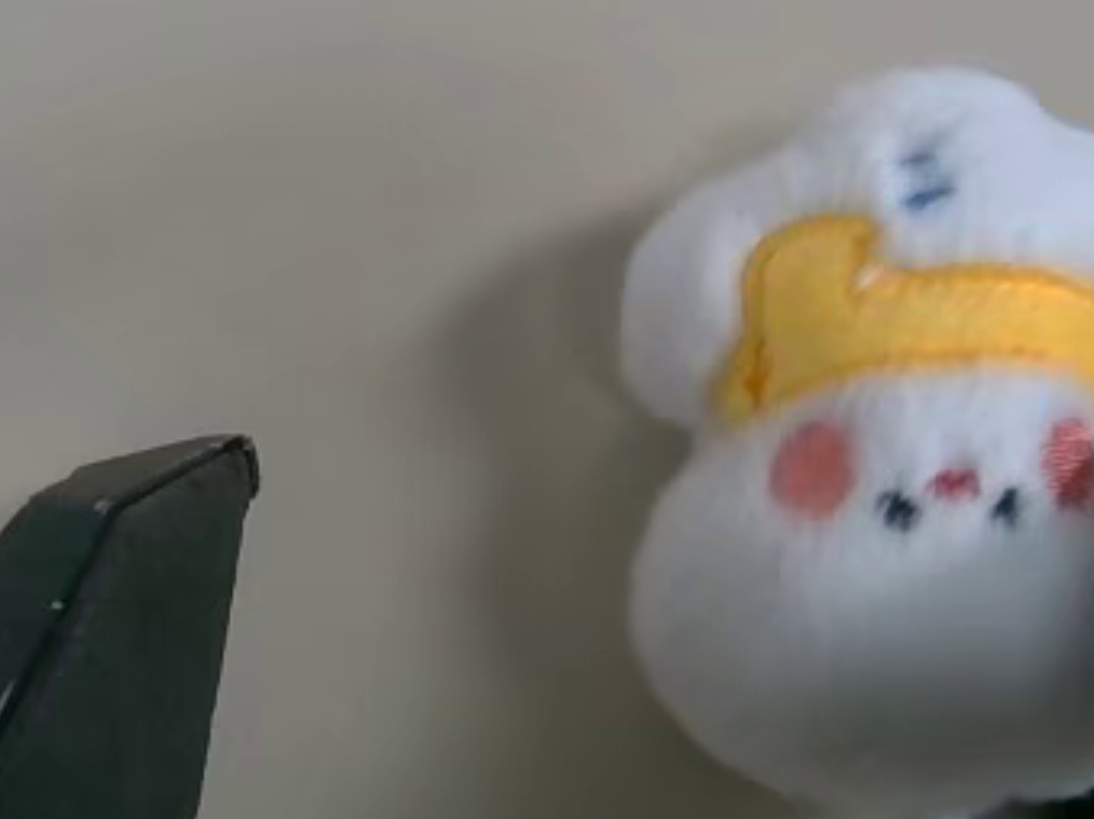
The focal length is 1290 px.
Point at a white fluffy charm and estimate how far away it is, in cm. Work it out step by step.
Pixel: (907, 318)
Edges: (840, 811), (967, 74)
Span in pixels = sqrt((967 - 840)^2 + (811 - 74)^2) = 748 px
Actual span ≈ 6.4 cm
Depth = focal length * actual span / span in pixels = 1290 * 6.4 / 748 = 11.0 cm
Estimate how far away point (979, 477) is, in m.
0.101
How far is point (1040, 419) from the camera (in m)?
0.104
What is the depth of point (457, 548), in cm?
12.1
